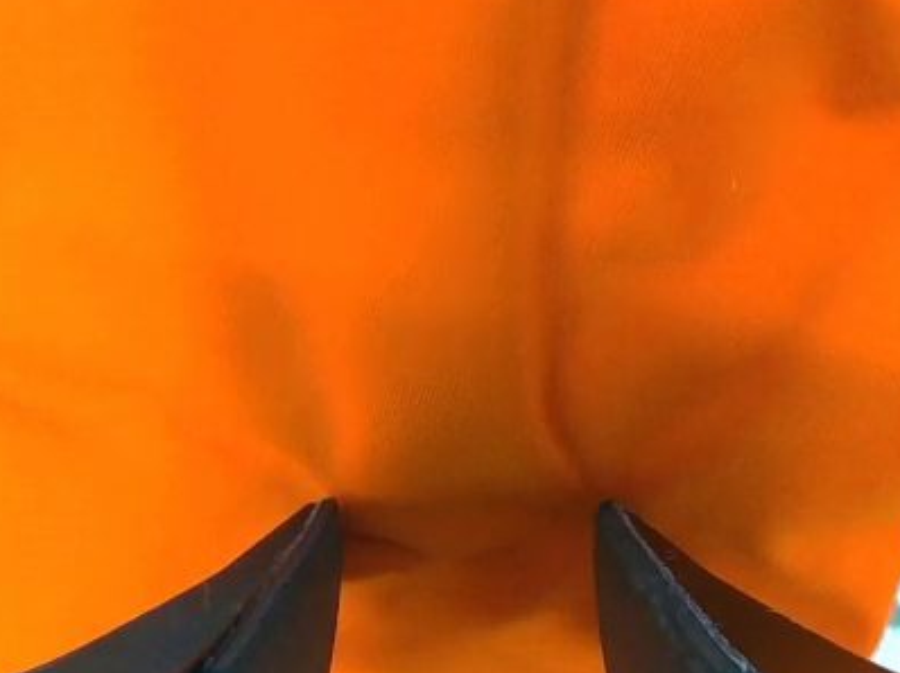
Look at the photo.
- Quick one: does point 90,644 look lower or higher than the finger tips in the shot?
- Lower
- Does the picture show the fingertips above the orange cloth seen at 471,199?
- No
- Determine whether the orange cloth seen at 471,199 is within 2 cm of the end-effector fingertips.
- No
